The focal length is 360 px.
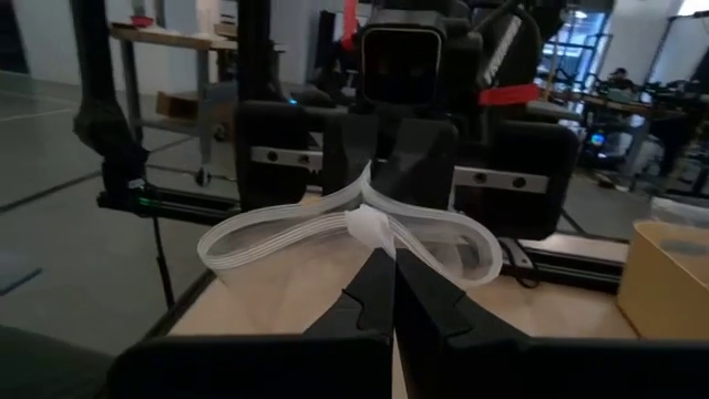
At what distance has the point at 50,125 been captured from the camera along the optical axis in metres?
3.363

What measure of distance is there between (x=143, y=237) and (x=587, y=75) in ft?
16.988

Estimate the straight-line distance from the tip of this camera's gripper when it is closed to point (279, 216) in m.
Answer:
0.051

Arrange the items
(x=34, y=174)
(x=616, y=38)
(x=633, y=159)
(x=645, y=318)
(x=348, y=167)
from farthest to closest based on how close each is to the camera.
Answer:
(x=616, y=38) → (x=633, y=159) → (x=34, y=174) → (x=645, y=318) → (x=348, y=167)

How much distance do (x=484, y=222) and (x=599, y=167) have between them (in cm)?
459.6

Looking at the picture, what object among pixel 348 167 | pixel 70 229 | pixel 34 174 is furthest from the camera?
pixel 34 174

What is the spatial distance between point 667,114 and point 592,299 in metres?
4.119

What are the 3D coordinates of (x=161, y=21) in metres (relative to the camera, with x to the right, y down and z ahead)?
(-1.412, -1.287, 2.541)

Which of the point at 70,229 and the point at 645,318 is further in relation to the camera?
the point at 70,229

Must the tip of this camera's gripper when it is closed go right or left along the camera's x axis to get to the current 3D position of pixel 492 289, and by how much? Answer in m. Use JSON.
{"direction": "right", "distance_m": 0.184}

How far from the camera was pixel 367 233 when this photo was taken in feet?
0.396

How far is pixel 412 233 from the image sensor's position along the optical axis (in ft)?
0.451

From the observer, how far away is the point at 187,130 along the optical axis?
8.539 feet

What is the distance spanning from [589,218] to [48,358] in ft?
11.017

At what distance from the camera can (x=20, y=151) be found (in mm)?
2730

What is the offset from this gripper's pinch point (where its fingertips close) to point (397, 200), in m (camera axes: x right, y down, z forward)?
(0.006, -0.019, 0.046)

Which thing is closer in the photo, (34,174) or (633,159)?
(34,174)

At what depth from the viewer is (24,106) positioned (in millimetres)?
3585

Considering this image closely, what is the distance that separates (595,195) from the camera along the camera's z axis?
11.346ft

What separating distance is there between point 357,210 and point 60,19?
5.386 metres

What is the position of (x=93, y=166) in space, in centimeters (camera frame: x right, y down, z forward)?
(-196.3, -25.5, 263.0)

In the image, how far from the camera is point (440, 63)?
0.201 meters

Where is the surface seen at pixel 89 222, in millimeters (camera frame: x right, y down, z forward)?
(-1492, 117, 1966)

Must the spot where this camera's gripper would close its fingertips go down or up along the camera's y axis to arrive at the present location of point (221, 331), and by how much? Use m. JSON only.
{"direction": "down", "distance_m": 0.125}

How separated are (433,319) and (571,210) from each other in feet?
11.531

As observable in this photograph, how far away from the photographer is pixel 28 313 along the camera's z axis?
1.336m
